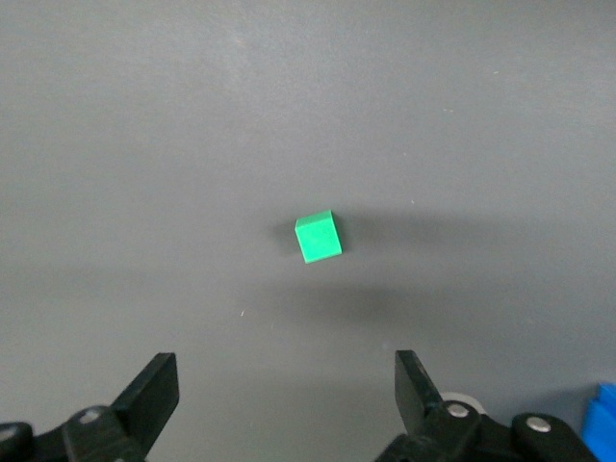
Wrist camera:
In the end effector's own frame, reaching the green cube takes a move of 1.6 centimeters right, 4.4 centimeters up and 18.2 centimeters forward.
